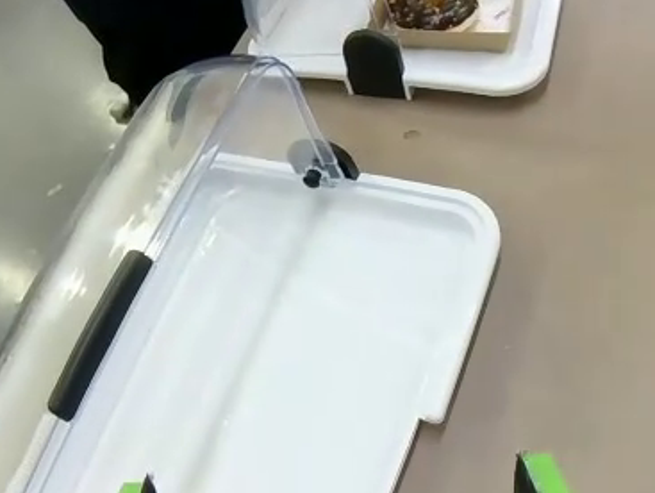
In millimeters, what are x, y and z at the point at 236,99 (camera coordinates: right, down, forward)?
(-55, -90, 384)

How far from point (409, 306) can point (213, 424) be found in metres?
0.174

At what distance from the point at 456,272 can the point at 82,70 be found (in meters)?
2.331

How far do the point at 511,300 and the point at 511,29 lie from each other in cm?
28.2

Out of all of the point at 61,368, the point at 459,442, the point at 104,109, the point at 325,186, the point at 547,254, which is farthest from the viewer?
the point at 104,109

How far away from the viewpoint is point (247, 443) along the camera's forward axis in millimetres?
457

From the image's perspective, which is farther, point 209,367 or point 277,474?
point 209,367

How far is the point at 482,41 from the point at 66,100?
7.010 ft

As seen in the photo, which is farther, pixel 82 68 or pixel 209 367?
pixel 82 68

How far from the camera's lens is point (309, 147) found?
498 mm

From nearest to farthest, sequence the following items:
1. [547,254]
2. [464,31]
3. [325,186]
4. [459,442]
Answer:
[459,442], [547,254], [325,186], [464,31]

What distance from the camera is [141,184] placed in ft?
1.210

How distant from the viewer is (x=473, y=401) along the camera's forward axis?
435 mm

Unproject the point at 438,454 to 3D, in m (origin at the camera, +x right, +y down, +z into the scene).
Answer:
(0.076, 0.142, 0.423)

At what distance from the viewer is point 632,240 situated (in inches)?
18.30

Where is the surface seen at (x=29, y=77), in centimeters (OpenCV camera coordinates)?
(-127.2, -73.7, 250.9)

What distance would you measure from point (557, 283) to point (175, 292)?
0.315 metres

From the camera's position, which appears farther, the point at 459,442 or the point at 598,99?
the point at 598,99

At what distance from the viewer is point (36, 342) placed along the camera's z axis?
331 mm

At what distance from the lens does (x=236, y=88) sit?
387mm

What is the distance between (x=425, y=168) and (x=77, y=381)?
1.154 feet

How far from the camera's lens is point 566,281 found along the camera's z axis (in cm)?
46.3

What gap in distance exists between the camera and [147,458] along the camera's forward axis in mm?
471
